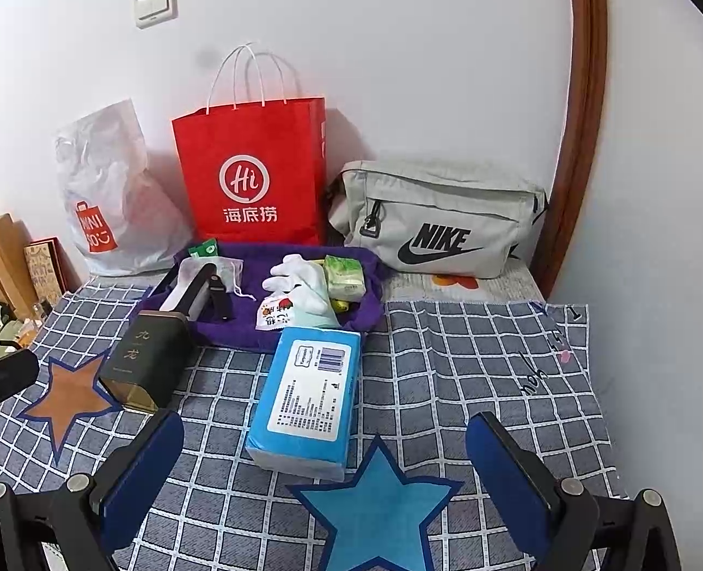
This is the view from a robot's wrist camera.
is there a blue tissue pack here Yes
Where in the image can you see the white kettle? I can't spot any white kettle.
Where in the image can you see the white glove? (300, 281)
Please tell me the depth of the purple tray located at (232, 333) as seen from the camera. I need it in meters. I'd say 0.406 meters.
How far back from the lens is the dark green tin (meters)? 0.325 meters, roughly.
